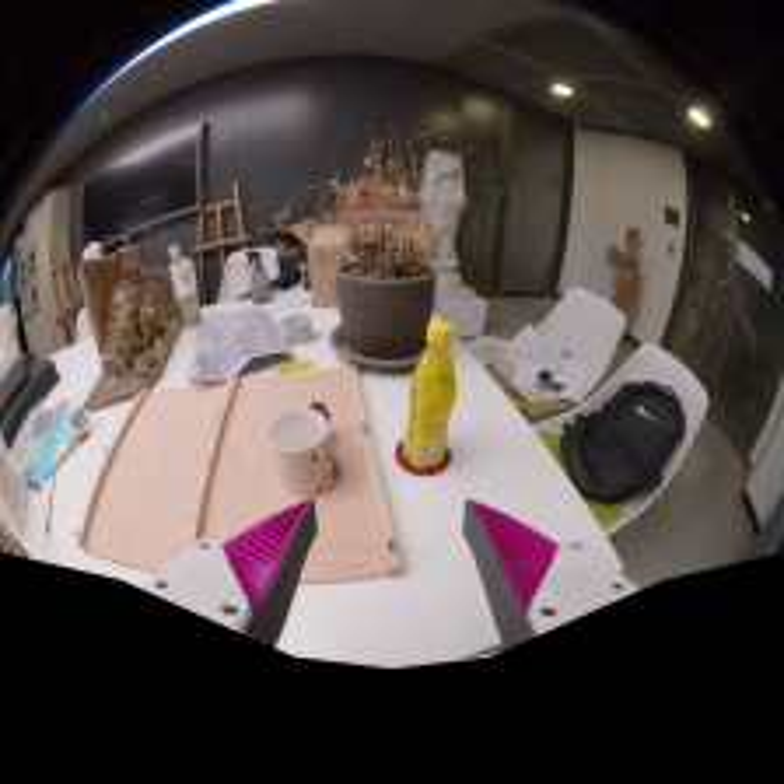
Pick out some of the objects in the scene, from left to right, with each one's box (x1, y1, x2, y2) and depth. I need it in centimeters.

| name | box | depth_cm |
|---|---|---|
| beige wooden board | [84, 368, 402, 581] | 43.0 |
| white statue | [168, 245, 200, 326] | 187.7 |
| wooden easel | [192, 178, 252, 304] | 206.5 |
| white chair | [217, 248, 280, 301] | 171.4 |
| white mug | [270, 402, 336, 497] | 45.3 |
| cardboard box | [308, 224, 357, 308] | 87.1 |
| potted dried plant | [326, 133, 434, 360] | 59.0 |
| yellow bottle | [402, 322, 455, 469] | 37.6 |
| white statue | [420, 150, 476, 301] | 195.5 |
| white chair | [536, 287, 626, 396] | 114.5 |
| black backpack | [560, 382, 686, 504] | 69.9 |
| wooden sculpture | [606, 228, 640, 332] | 225.1 |

